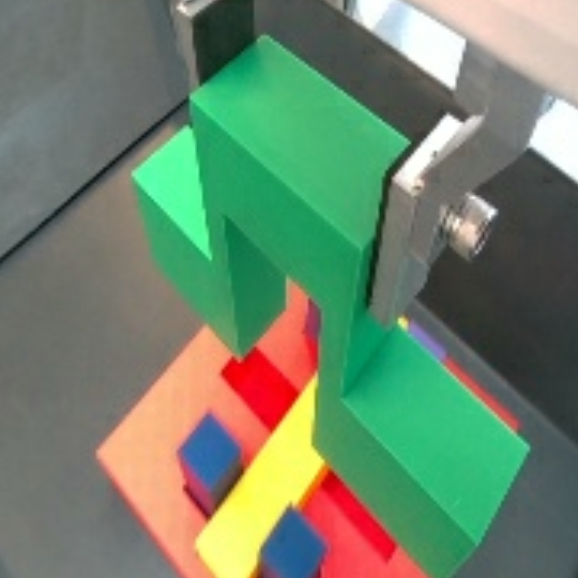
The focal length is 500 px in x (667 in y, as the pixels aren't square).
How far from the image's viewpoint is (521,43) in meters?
0.07

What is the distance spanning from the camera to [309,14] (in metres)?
0.46

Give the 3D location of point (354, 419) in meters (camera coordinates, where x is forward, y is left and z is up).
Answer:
(0.166, -0.022, -0.032)

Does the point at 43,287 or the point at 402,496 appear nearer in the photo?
the point at 402,496

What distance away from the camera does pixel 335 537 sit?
13.72 inches

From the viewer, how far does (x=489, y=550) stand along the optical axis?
402mm

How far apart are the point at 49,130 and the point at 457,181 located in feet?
1.70

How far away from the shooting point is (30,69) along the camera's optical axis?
0.51 meters

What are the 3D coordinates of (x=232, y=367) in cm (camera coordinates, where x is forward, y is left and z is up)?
(42.7, 4.8, -5.1)

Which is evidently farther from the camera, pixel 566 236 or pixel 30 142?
pixel 30 142

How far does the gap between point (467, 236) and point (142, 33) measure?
0.55 metres

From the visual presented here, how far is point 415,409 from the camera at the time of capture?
0.16 metres

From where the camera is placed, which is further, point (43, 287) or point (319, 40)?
point (43, 287)

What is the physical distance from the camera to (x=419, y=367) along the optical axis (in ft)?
0.56

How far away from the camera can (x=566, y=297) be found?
15.22 inches

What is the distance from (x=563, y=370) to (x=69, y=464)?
16.53 inches

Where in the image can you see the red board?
[158,438]

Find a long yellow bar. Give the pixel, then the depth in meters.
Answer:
[274,486], 0.333 meters

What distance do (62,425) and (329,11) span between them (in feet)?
1.17
